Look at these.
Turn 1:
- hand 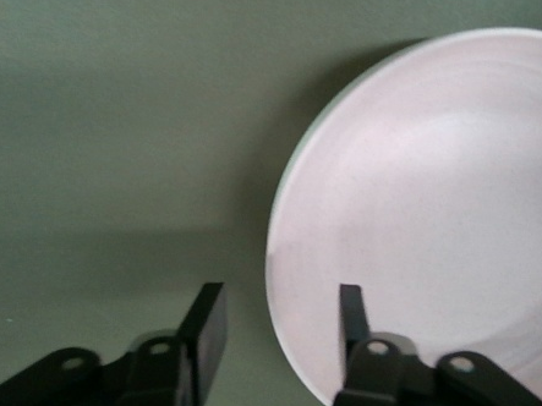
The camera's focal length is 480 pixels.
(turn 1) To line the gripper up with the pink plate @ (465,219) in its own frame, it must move 0.9 inches up.
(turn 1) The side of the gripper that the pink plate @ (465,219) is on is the right.
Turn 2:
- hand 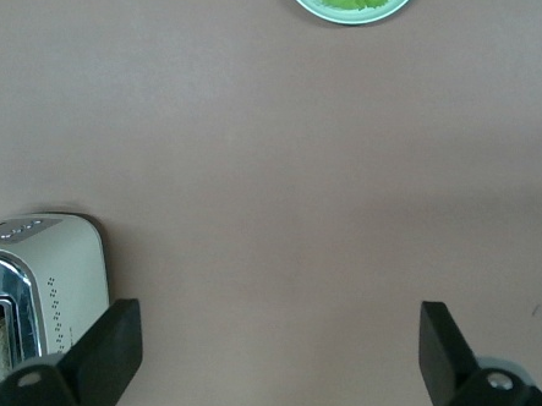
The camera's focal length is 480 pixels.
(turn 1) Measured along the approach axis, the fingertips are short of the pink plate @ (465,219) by 2.8 inches.
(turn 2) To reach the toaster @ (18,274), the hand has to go left.
